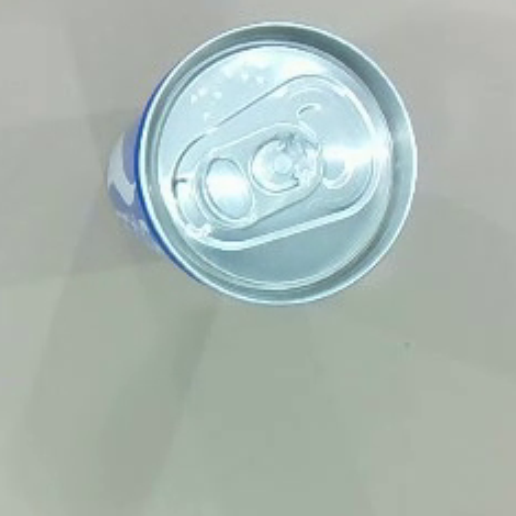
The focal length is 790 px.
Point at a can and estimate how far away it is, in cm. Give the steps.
Pixel: (262, 172)
Endpoints: (165, 80), (388, 247)
Apparent size = sqrt((388 - 165)**2 + (247 - 80)**2) = 279 px
True size ~ 5.2 cm
Distance = focal length * true size / apparent size = 790 * 5.2 / 279 = 14.7 cm
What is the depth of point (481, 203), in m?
0.288
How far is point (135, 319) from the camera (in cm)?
27.1
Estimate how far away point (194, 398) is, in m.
0.281
